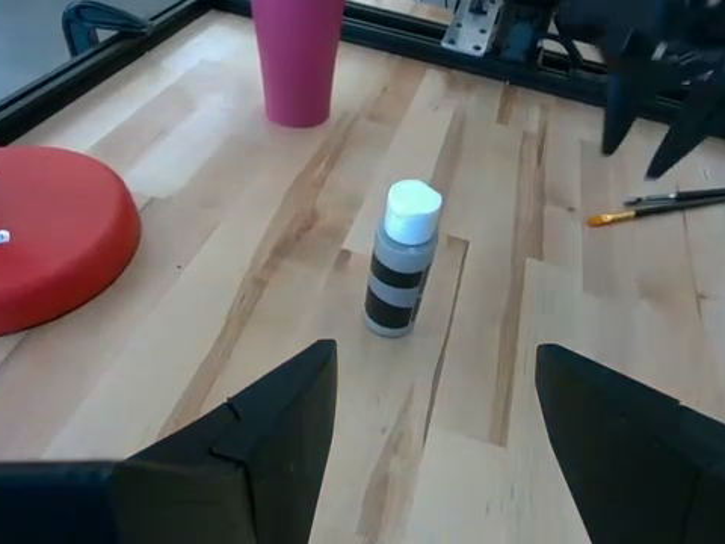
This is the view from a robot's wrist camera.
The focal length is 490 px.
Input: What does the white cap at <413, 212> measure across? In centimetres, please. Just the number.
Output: 2.4
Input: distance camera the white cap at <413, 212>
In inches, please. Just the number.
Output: 9.2
